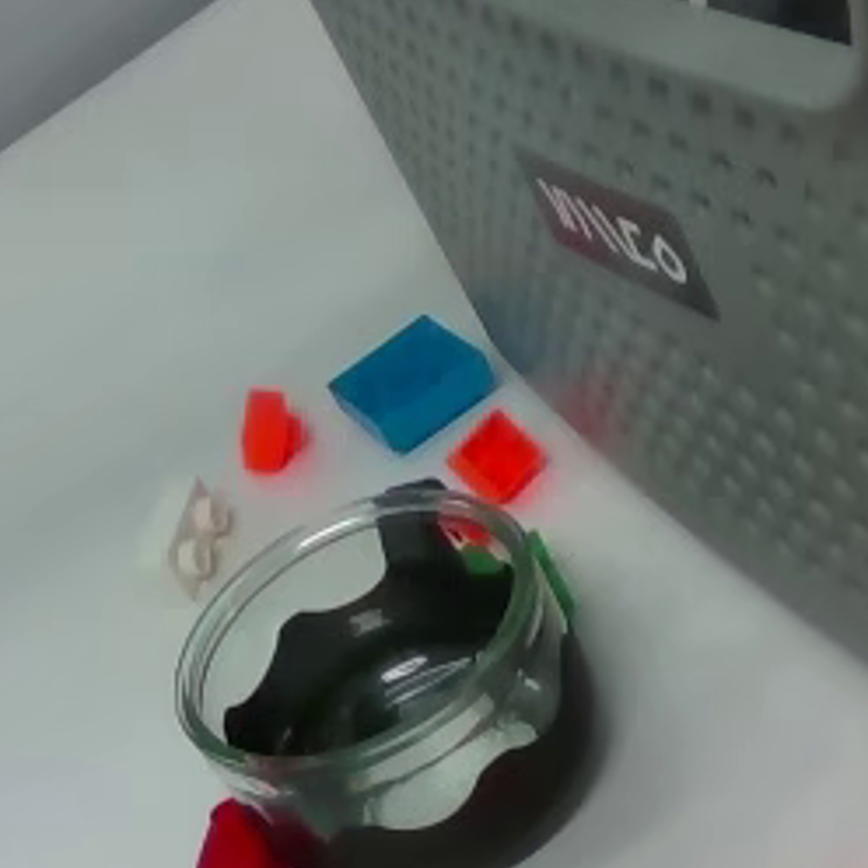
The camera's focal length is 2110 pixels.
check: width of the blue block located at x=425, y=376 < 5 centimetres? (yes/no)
yes
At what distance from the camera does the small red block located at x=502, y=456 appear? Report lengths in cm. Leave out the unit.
49.3
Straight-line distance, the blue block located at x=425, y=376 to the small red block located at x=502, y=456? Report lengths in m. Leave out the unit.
0.043
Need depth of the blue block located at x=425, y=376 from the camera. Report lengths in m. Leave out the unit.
0.527
